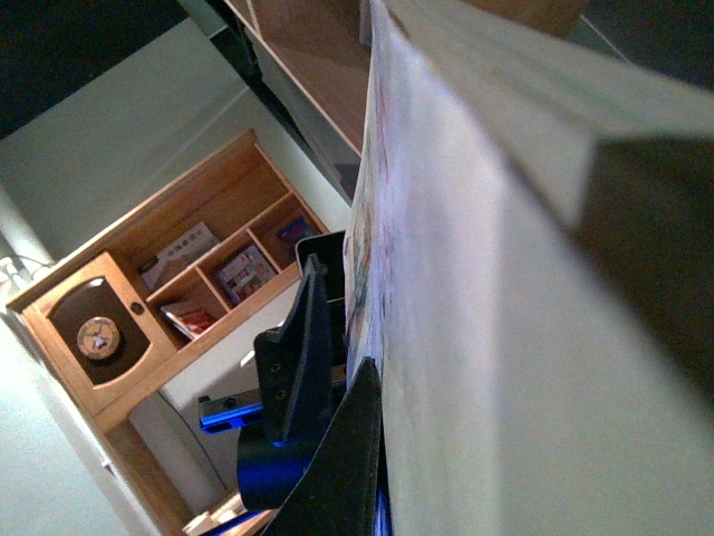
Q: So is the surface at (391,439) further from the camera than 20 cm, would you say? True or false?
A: False.
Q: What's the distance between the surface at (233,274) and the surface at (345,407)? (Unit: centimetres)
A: Estimated: 181.6 cm.
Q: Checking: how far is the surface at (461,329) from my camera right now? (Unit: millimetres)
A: The camera is 60 mm from the surface at (461,329).
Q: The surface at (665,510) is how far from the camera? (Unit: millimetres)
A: 41 mm from the camera.
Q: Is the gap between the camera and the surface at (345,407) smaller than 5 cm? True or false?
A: False.
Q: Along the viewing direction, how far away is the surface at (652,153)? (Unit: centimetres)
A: About 6.3 cm.
